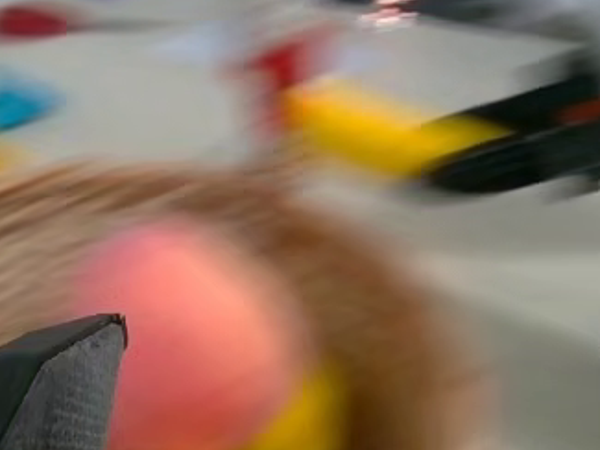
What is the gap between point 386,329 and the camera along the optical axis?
0.219 meters

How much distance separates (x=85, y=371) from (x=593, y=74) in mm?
243

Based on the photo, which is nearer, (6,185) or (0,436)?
(0,436)

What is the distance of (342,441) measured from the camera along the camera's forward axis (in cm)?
22.5

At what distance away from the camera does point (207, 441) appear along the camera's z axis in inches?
7.46

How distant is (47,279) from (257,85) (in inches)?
4.20

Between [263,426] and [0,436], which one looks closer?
[0,436]

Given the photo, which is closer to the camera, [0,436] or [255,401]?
[0,436]

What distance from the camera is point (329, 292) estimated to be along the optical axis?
241 mm

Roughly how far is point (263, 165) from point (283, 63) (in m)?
0.039

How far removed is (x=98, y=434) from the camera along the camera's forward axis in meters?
0.091

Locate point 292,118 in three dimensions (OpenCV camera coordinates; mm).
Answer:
(-2, -32, 229)

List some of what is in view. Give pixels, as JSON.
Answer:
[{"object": "peach", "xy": [183, 343]}]

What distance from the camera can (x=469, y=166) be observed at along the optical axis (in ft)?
0.942

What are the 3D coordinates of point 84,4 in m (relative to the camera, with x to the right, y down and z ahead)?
(-0.228, -0.232, 0.789)

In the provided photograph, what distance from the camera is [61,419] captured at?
7.7 centimetres

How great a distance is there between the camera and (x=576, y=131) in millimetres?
269

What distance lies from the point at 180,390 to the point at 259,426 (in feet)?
0.095
